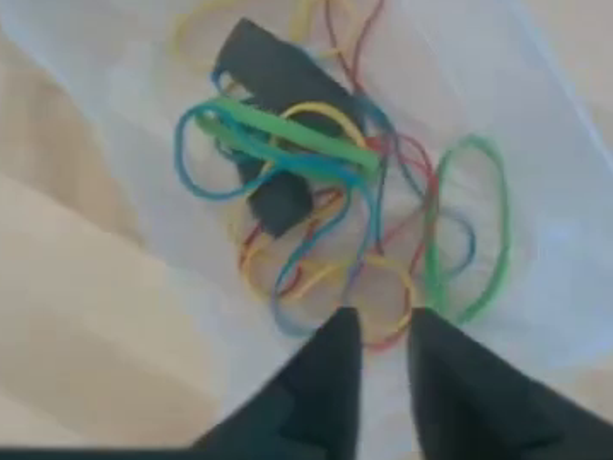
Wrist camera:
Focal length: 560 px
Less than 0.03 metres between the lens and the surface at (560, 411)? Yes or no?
no
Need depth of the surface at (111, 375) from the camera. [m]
roughly 0.25 metres
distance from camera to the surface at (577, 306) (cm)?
roughly 22 centimetres
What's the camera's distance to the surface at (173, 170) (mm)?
roughly 247 millimetres
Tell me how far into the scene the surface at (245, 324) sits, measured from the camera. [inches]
roughly 10 inches
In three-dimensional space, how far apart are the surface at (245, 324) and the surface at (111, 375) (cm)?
roughly 7 centimetres
